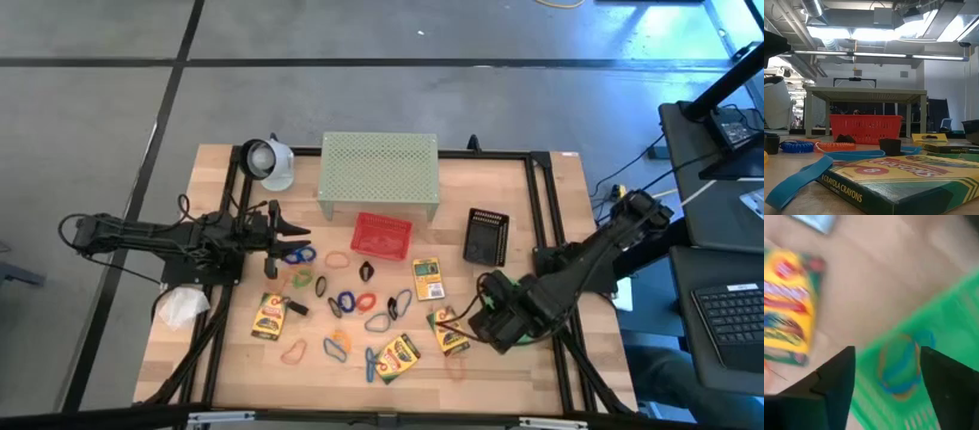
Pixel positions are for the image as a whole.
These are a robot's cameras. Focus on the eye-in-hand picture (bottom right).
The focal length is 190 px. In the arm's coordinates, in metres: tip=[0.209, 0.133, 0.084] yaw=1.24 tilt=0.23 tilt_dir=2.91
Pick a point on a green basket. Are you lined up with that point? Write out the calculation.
Green basket: at (969, 317)
Going straight down, the gripper lands at: (884, 327)
Offset right in the picture ≈ 0.088 m
Offset up in the picture ≈ 0.011 m
Picture right, in the arm's axes = (cos(yaw), sin(yaw)) = (cos(1.24), sin(1.24)) = (0.325, 0.946)
Picture up, in the arm's axes = (-sin(yaw), cos(yaw)) = (-0.946, 0.325)
Move = offset right × picture right + offset up × picture up = 0.088 × (0.325, 0.946) + 0.011 × (-0.946, 0.325) = (0.018, 0.087) m
New position = tip + move = (0.209, 0.133) + (0.018, 0.087) = (0.227, 0.220) m
Distance to move = √(0.018² + 0.087²) = 0.089 m
Lined up (within 0.02 m)? 0.089 ≥ 0.02, so no
